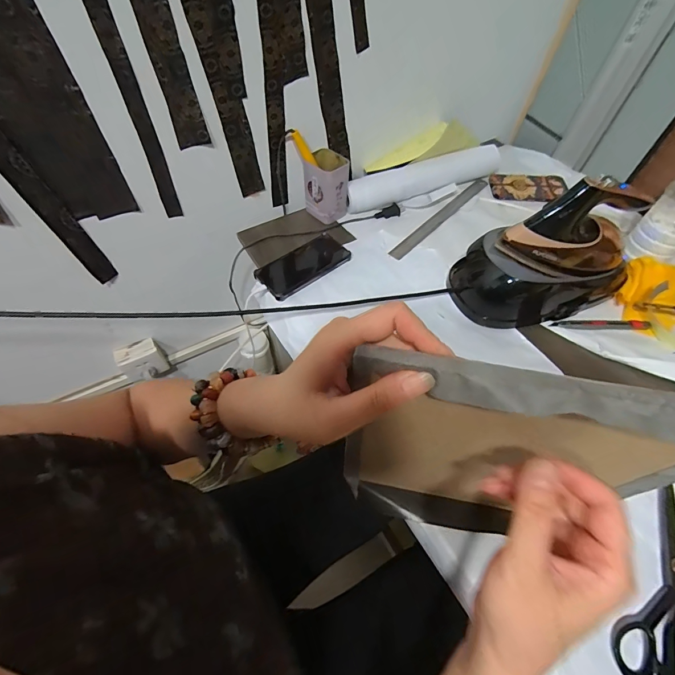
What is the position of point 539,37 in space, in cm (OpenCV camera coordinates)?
(40.2, -60.2, 72.4)

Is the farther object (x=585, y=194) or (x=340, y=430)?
(x=585, y=194)

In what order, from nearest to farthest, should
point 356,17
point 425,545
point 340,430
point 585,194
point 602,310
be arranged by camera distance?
point 340,430, point 425,545, point 585,194, point 356,17, point 602,310

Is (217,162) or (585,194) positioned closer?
(585,194)

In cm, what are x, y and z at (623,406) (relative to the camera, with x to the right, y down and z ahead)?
(15.1, 3.6, 20.2)

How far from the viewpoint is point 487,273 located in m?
0.61

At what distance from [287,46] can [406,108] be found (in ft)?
0.97

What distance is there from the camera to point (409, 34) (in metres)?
0.62

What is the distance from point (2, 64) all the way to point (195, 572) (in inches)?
22.59

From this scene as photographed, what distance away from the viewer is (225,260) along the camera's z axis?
741 millimetres

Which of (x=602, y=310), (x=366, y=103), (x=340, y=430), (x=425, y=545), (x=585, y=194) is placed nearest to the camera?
(x=340, y=430)

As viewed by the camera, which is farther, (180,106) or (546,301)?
(546,301)

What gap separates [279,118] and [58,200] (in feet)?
1.21

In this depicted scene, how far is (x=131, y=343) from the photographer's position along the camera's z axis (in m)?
0.83

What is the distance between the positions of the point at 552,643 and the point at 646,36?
35.54 inches

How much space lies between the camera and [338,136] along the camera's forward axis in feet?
2.31

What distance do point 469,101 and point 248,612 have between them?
3.014ft

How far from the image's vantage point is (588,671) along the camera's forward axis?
1.249 feet

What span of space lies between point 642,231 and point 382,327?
684 millimetres

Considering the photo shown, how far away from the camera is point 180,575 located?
10.15 inches

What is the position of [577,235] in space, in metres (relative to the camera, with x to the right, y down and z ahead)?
(0.341, -0.147, 0.529)

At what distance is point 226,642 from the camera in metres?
0.25

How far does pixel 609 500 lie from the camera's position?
224 mm
